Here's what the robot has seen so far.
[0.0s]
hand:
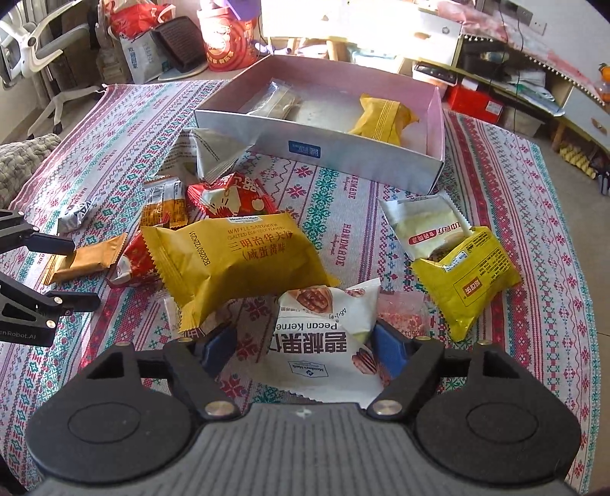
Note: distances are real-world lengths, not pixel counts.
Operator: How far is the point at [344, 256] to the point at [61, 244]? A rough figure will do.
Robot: 26 cm
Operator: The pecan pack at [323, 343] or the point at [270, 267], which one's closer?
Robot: The pecan pack at [323, 343]
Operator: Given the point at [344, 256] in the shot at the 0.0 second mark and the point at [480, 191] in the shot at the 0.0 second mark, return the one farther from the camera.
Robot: The point at [480, 191] in the shot at the 0.0 second mark
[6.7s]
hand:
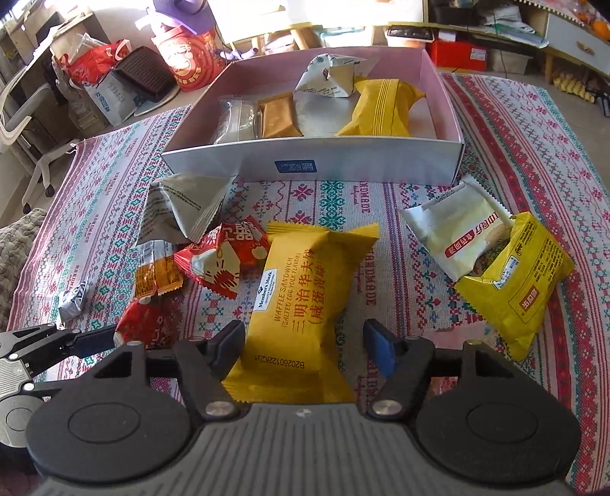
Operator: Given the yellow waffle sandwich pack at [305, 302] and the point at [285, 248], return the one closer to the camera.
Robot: The yellow waffle sandwich pack at [305, 302]
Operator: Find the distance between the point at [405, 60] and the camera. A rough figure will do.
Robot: 26 cm
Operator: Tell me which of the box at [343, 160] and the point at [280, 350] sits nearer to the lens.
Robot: The point at [280, 350]
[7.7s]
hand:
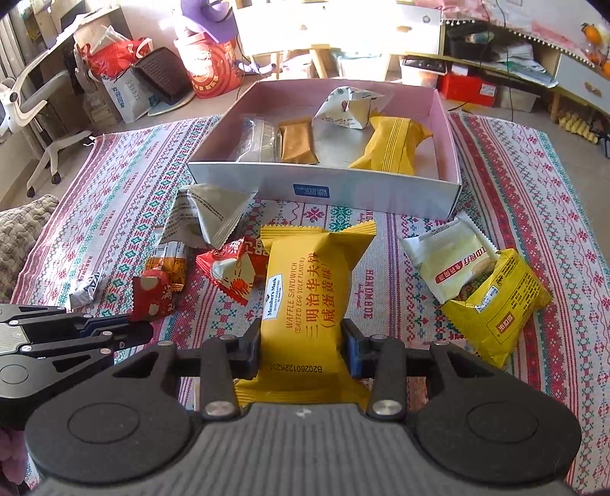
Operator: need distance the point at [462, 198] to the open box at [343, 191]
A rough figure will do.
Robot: 12 cm
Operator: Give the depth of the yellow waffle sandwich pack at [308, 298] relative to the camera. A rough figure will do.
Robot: 12 cm
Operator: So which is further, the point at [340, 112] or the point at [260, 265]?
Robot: The point at [340, 112]
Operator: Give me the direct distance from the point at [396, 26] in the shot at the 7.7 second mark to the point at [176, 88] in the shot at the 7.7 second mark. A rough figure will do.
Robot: 104 cm
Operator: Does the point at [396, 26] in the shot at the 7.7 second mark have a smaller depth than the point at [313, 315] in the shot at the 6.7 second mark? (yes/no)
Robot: No
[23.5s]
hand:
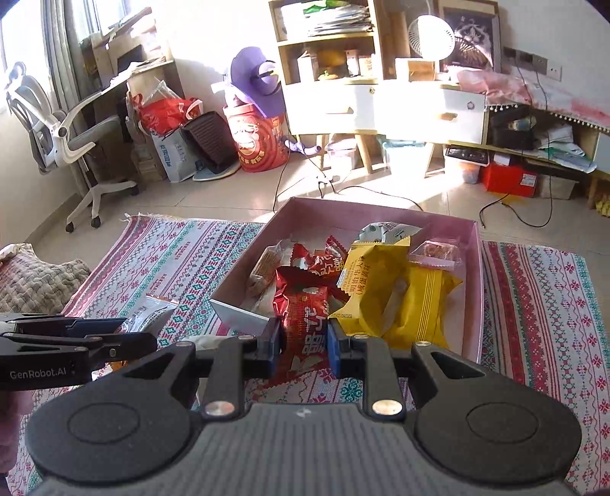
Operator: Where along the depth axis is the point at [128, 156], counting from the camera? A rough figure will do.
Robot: 149 cm
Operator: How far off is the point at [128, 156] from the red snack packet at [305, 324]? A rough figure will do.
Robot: 189 cm
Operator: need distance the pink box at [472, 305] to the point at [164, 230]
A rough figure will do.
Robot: 48 cm
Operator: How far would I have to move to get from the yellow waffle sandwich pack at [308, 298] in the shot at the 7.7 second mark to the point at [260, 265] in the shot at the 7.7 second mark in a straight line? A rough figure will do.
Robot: 9 cm
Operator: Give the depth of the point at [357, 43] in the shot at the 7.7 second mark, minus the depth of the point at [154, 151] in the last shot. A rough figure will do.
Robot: -58 cm
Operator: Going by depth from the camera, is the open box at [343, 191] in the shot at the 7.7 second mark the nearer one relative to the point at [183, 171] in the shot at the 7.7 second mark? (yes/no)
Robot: Yes
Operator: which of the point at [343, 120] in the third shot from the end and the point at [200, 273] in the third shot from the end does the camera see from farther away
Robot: The point at [343, 120] in the third shot from the end
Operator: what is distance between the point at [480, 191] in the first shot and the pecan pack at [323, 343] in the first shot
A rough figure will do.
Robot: 26 cm
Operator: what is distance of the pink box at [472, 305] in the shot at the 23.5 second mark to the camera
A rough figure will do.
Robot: 23 cm
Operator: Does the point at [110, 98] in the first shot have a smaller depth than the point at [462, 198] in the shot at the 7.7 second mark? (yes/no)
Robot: No
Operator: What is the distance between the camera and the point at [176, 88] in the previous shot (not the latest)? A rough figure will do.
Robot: 112 cm
